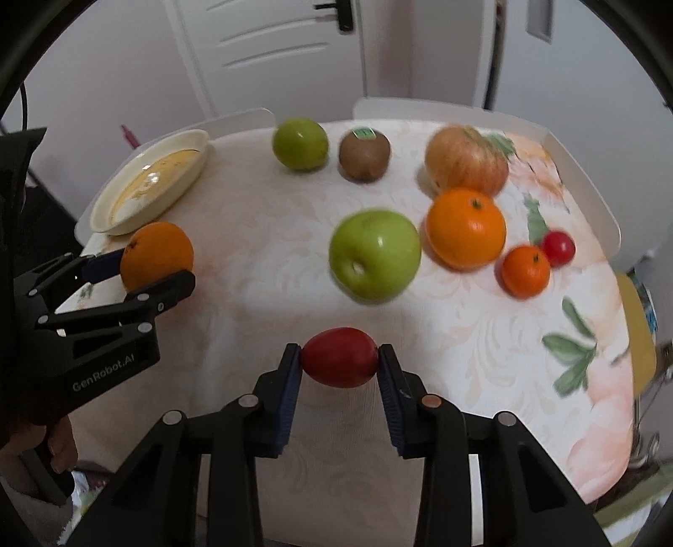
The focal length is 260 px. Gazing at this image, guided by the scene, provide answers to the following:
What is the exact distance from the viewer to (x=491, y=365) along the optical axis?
0.130 meters

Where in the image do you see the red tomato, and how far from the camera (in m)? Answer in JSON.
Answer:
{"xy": [340, 357], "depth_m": 0.100}

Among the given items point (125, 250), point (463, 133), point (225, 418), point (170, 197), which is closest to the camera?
point (225, 418)

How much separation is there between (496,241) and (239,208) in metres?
0.211

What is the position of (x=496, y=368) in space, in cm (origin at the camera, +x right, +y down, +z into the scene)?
(9.5, 4.9, 12.8)

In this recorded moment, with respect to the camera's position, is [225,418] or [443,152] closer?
[225,418]

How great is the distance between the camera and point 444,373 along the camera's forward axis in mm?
132

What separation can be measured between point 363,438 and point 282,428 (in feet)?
0.237

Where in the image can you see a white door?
(269,46)

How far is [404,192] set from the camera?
8.13 inches

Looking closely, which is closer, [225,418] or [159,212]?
[225,418]

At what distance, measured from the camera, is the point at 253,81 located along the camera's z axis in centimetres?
85.4

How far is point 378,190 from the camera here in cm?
21.0

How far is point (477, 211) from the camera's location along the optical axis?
0.135 m

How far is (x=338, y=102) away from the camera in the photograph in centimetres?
95.4

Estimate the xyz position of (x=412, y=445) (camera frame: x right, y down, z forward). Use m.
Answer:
(0.021, 0.045, 0.060)

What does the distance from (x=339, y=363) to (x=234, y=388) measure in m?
0.081

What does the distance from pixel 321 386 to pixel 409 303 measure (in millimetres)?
73

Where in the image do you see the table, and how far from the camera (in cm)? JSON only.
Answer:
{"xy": [261, 253], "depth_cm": 18.8}

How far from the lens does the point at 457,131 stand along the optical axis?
151 mm
